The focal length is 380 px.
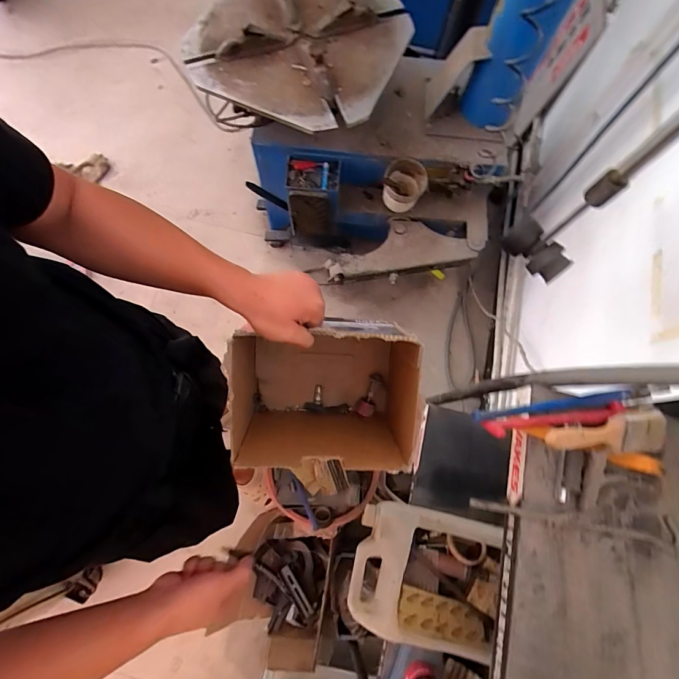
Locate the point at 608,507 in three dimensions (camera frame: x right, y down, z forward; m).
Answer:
(0.352, 0.219, 0.494)

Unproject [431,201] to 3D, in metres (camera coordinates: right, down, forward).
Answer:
(0.286, -0.431, 1.179)

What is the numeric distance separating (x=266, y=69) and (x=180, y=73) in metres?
1.002

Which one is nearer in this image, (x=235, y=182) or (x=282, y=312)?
(x=282, y=312)

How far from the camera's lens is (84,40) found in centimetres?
158.6

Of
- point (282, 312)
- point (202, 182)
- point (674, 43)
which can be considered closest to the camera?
point (282, 312)

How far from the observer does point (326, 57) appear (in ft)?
2.890

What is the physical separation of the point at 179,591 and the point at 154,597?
0.026 metres

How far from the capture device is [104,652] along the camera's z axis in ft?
1.255

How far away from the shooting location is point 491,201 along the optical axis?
1550mm

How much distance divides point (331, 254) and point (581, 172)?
2.513 ft

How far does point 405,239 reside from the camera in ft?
3.820

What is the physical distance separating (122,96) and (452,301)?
1.590 meters

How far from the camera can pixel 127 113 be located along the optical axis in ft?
5.090

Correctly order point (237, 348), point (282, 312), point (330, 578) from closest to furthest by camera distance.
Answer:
point (282, 312) < point (237, 348) < point (330, 578)

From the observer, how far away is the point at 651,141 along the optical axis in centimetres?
55.9

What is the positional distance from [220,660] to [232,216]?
1.508 metres

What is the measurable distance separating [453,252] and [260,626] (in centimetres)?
132.2

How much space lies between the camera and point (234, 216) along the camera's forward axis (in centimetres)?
149.5

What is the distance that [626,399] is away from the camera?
0.528m

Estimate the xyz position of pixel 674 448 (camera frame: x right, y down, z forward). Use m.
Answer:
(0.446, 0.146, 0.503)

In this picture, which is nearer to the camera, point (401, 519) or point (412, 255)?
point (401, 519)

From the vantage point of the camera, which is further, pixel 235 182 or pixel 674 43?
pixel 235 182
